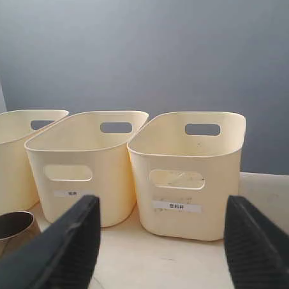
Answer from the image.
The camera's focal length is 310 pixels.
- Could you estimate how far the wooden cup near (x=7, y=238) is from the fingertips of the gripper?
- It measures 0.340 m.
